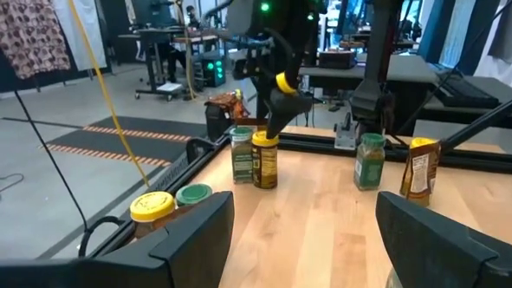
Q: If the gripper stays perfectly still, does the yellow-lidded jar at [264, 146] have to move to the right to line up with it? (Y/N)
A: Y.
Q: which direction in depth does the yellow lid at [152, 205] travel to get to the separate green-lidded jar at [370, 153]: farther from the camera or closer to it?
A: Farther.
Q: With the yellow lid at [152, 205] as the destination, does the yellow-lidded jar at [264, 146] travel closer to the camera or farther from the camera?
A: Closer.
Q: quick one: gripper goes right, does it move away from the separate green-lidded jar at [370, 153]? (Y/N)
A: N.
